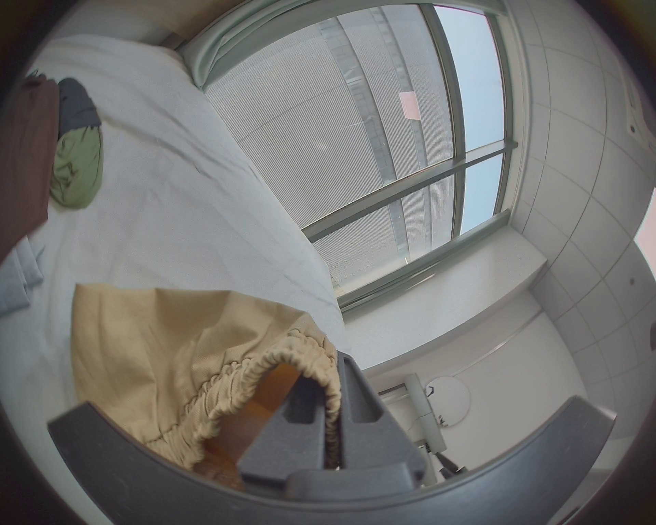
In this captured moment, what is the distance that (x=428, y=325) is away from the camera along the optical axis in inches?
67.25

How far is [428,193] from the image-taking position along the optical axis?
1.488 m

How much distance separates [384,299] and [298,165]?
5.614 feet

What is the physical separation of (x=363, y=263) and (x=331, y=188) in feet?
2.915

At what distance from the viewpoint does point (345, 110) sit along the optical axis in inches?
37.91

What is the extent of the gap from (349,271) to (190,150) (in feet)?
5.724

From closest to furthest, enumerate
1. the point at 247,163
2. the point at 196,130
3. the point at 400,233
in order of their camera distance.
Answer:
the point at 196,130 → the point at 247,163 → the point at 400,233

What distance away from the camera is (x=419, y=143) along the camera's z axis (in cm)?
120.6

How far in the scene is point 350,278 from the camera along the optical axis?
6.673 ft

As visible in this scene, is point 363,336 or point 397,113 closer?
point 397,113

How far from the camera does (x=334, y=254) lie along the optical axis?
5.651ft

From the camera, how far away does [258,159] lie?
1055 mm

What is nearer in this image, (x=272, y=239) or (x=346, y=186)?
(x=272, y=239)

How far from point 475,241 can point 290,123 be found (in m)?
2.460

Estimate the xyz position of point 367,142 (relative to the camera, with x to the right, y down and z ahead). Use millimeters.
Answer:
(301, -901, 1152)

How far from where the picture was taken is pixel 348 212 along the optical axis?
1.445m

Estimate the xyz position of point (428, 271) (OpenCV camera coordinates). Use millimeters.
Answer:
(1235, 106, 1976)

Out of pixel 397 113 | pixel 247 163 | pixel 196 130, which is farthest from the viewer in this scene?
pixel 397 113

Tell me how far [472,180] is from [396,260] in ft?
4.159

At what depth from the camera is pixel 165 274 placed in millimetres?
236

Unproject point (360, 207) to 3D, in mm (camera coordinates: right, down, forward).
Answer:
(275, -458, 1420)

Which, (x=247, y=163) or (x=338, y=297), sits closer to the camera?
(x=247, y=163)

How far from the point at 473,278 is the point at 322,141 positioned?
7.040 ft
